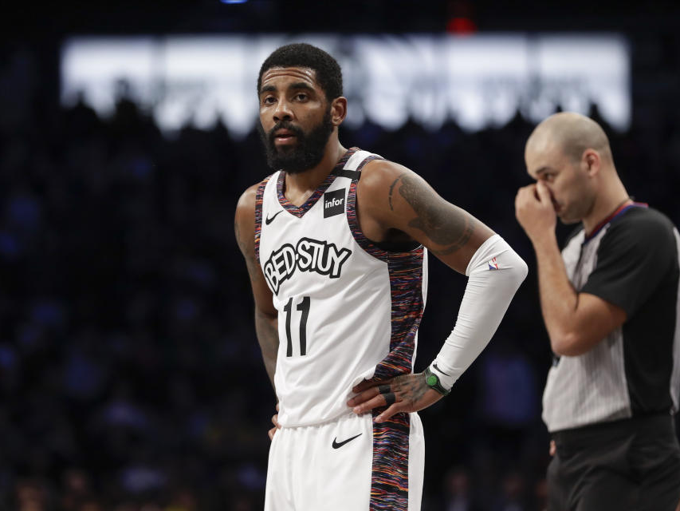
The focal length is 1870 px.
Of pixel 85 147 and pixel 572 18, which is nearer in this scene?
pixel 85 147

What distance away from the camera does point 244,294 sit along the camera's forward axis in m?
25.4

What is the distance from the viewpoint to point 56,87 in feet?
115

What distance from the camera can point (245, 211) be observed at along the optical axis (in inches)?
313

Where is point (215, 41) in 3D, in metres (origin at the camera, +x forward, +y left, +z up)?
(34.18, 2.27, 3.91)

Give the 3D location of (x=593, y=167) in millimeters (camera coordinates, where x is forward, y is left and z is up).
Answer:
(7605, -1031, 358)

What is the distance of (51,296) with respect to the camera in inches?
1011

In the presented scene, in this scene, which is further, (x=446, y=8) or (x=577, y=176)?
(x=446, y=8)

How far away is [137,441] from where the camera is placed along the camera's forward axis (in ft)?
72.5

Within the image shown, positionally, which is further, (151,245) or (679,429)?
(151,245)

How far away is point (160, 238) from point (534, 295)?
5.34 meters

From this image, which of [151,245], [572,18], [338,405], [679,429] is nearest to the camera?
[338,405]

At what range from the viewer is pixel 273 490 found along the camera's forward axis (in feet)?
23.5

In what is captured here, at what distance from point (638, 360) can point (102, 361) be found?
17.0 metres

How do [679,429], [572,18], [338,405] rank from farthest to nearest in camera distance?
[572,18] → [679,429] → [338,405]

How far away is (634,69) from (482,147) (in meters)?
6.08

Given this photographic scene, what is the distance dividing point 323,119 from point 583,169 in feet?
3.61

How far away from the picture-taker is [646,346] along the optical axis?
727 centimetres

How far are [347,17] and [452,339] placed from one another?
87.8 feet

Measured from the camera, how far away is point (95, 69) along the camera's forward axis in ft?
115

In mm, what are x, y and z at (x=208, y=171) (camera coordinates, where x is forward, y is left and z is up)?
(28080, 1972, 1261)

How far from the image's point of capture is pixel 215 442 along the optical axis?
2158 centimetres

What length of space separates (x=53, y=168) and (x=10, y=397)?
5949 millimetres
